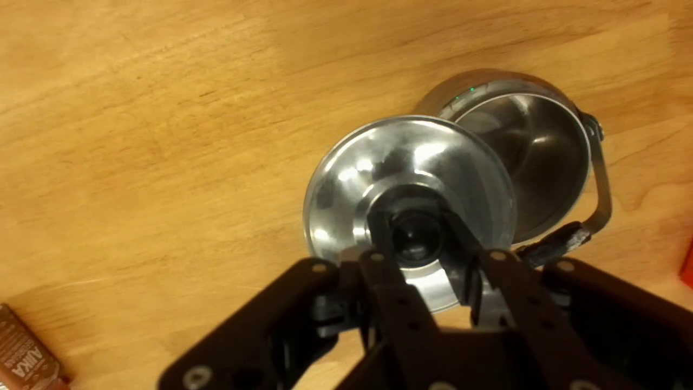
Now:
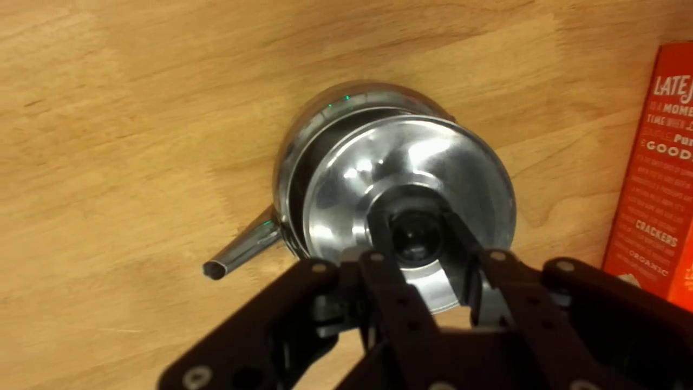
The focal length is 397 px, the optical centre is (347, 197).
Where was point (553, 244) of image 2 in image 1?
[643, 227]
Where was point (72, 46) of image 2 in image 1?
[243, 46]
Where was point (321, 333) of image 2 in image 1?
on the gripper
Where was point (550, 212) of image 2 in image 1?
[645, 197]
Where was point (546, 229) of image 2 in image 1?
[638, 213]
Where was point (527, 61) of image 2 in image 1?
[638, 58]
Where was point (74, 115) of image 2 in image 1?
[238, 103]
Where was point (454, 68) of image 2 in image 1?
[569, 64]
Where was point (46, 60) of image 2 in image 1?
[221, 57]
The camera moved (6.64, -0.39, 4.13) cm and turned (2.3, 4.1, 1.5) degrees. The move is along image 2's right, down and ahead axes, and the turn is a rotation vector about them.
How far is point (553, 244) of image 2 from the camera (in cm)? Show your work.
Match in image 1: (643, 227)
Lens distortion: small
With the camera's turn undone = (643, 227) rotated by (-2.3, -4.1, -1.5) degrees = (603, 234)
Shift in x = 603 - 553 = 50 px
Pixels from centre = 603 - 347 = 256 px
Depth = (focal length * move right - pixels from centre * move ahead) / shift = (397 * 6.64 - 256 * 4.13) / 50 = (2636.08 - 1057.28) / 50 = 1578.8 / 50 = 31.6 cm
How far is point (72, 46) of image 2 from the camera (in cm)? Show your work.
Match in image 1: (243, 46)
Lens distortion: small
With the camera's turn undone = (243, 46) rotated by (-2.3, -4.1, -1.5) degrees = (210, 64)
Shift in x = 210 - 72 = 138 px
Pixels from centre = 210 - 347 = -137 px
Depth = (focal length * move right - pixels from centre * move ahead) / shift = (397 * 6.64 - (-137) * 4.13) / 138 = (2636.08 - (-565.81)) / 138 = 3201.89 / 138 = 23.2 cm
